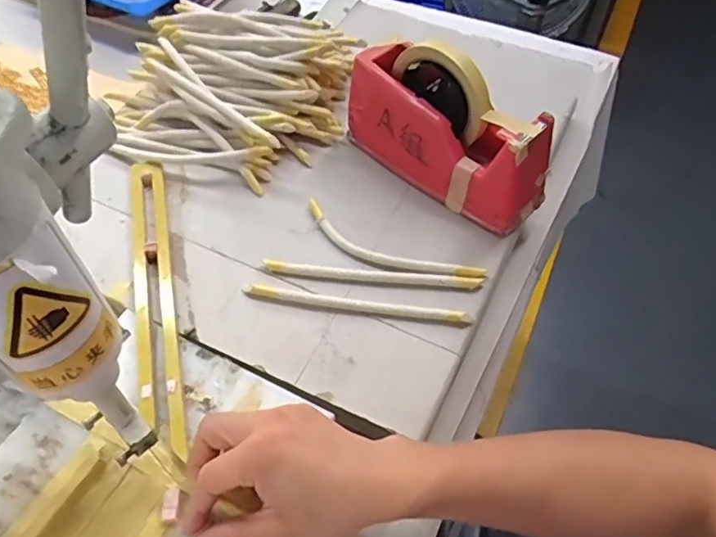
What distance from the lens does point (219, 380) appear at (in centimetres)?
44.2

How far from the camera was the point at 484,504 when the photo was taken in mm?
366

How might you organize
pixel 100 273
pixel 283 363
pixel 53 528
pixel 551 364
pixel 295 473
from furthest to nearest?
pixel 551 364 → pixel 100 273 → pixel 283 363 → pixel 53 528 → pixel 295 473

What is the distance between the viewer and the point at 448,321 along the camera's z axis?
0.47 meters

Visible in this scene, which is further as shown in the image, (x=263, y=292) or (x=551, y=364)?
(x=551, y=364)

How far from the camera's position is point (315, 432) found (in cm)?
36.5

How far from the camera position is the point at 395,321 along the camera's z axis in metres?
0.47

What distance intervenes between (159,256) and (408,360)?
23.6 cm

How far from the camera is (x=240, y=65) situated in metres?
0.59

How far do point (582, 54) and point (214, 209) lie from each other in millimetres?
511

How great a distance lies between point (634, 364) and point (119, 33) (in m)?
1.24

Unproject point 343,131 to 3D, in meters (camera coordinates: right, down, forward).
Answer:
(-0.015, -0.141, 0.597)

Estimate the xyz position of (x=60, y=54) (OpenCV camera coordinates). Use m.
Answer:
(-0.129, -0.093, 0.255)

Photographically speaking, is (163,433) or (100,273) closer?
(163,433)

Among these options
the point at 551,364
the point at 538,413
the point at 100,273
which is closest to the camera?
the point at 100,273

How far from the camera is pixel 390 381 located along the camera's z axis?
442 millimetres

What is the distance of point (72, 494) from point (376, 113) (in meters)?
0.39

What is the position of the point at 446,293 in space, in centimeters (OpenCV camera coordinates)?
(7.4, 2.1, 48.2)

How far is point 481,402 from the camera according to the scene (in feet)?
1.61

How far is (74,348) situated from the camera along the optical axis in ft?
0.89

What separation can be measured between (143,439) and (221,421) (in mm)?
49

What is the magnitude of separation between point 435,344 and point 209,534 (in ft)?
0.69

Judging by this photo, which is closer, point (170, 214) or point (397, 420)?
point (397, 420)
